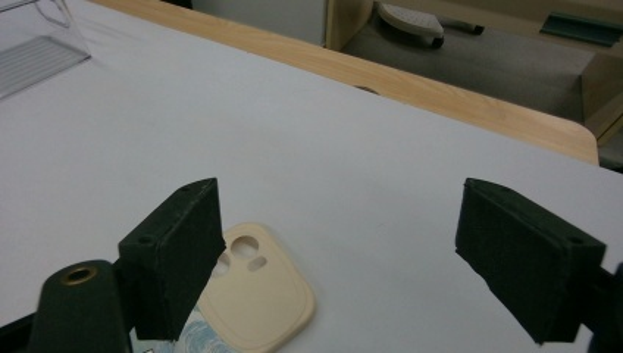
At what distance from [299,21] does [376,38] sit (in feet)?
1.76

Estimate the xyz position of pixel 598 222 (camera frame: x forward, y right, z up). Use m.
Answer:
(0.244, 0.222, -0.036)

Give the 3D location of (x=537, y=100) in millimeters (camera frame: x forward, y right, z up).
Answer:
(1449, 1035, 345)

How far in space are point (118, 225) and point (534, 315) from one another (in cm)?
24.9

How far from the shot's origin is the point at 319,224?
23.9 cm

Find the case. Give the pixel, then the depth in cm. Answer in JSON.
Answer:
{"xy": [257, 293], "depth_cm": 20.3}

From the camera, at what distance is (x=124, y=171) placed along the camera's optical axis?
0.27 m

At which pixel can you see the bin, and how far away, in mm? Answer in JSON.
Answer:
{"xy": [37, 50], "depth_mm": 337}

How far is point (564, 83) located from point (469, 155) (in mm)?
1718

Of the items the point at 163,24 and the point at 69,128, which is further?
the point at 163,24

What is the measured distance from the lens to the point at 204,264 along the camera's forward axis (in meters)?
0.09

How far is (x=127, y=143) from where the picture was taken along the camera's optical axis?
286 millimetres

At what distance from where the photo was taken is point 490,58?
1.69 m

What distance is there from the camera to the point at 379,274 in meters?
0.21

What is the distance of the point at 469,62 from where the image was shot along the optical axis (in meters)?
1.66

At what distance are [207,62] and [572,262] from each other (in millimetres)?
390

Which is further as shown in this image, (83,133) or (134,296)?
(83,133)

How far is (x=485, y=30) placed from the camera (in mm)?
1889

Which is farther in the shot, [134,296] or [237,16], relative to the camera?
[237,16]
